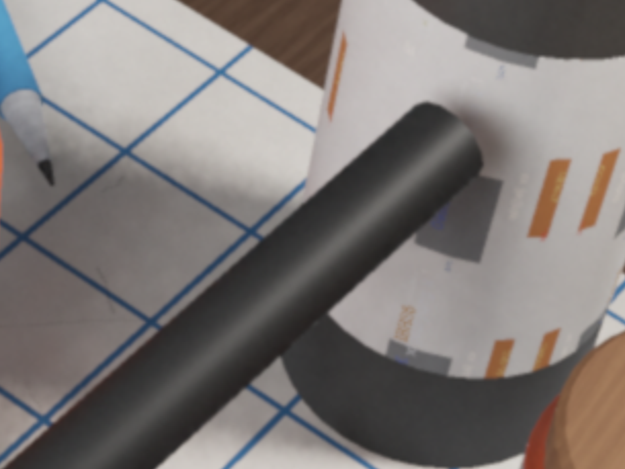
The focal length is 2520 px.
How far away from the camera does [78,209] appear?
2.402ft

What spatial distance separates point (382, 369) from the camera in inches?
26.09

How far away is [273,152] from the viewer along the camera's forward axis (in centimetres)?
75.9

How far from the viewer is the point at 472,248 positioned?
0.621 m

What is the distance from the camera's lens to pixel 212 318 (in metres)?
0.538

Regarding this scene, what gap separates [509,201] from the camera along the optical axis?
608mm

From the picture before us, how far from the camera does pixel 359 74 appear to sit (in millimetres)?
611
